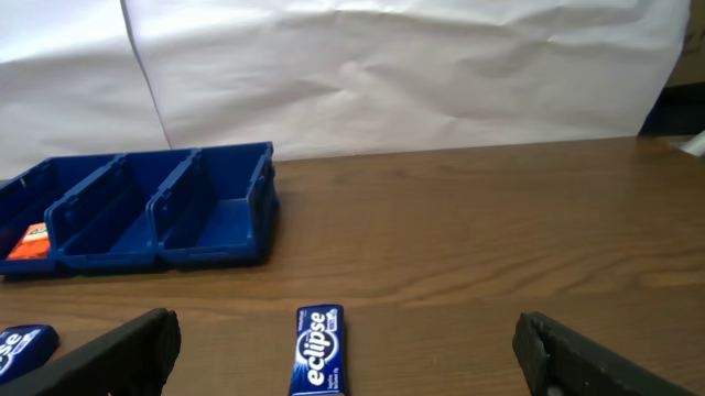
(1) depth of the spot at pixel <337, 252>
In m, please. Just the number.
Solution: 0.396
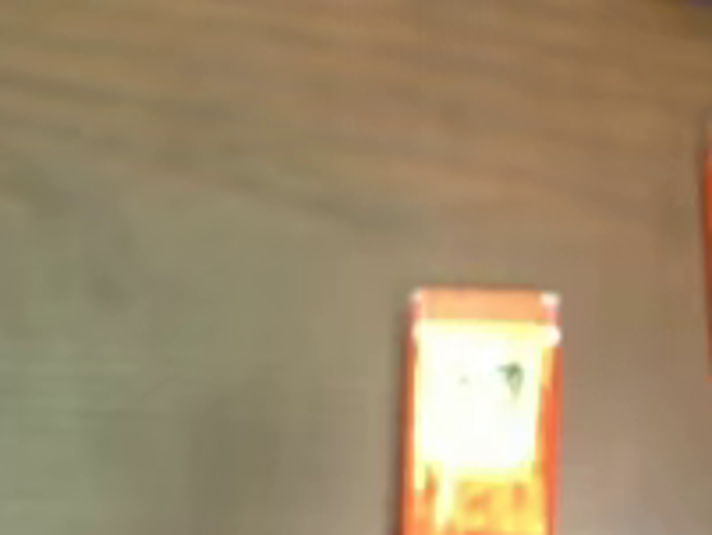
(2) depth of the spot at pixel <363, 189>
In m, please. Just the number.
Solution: 0.311
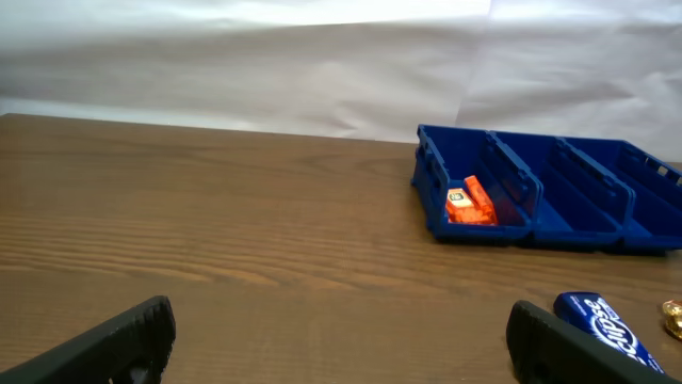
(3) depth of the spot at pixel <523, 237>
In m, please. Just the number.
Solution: 0.375
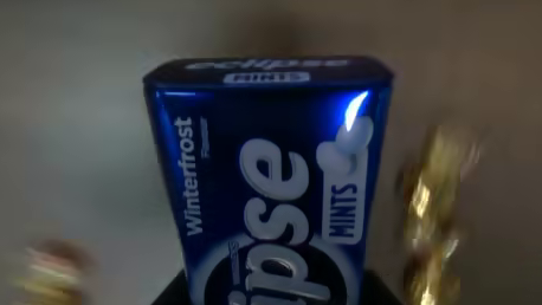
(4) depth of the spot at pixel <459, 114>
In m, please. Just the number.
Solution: 0.166
